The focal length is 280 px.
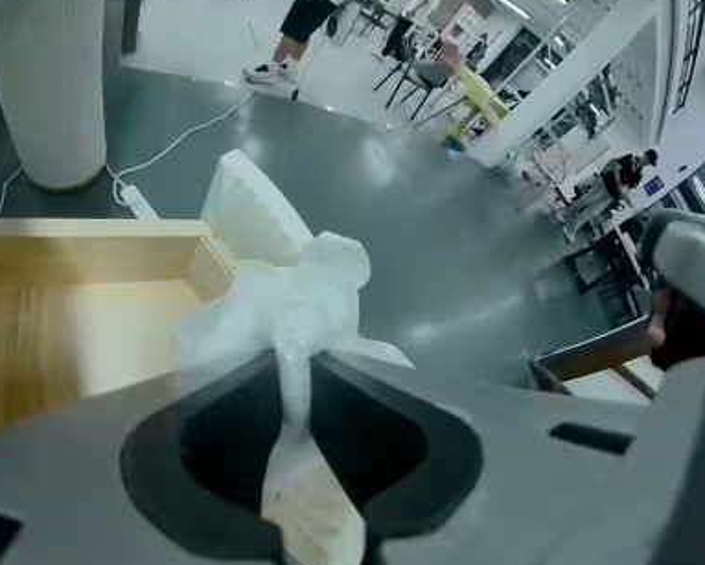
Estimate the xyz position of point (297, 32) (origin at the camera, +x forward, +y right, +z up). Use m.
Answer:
(1.407, -0.303, 1.714)

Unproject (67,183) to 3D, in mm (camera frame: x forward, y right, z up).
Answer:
(506, -819, 250)

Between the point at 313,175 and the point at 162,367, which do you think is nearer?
the point at 162,367

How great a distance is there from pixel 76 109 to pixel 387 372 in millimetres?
840

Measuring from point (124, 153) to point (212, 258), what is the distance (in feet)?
2.99

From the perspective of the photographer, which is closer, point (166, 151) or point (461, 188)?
point (166, 151)

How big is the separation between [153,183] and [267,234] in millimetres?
864

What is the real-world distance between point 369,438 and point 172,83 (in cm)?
148.8

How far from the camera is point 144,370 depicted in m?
0.21

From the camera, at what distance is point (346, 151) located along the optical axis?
1.44 m

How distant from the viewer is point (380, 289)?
1.19 m

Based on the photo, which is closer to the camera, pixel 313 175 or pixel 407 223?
pixel 313 175

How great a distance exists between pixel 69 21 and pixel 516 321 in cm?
239.3

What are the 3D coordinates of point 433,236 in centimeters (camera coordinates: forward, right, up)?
(159.6, 46.7, 25.0)

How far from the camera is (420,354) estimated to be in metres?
1.20

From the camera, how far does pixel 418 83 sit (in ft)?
8.24

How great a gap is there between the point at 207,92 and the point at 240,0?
2.78 m

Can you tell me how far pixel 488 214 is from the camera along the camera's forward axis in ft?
7.49

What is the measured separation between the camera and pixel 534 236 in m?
2.87

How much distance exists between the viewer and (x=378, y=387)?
3.24 inches

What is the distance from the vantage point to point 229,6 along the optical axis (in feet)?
6.29

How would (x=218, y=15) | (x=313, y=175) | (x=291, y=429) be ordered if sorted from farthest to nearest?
(x=218, y=15) > (x=313, y=175) > (x=291, y=429)

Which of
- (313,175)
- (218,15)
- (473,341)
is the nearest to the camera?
(313,175)
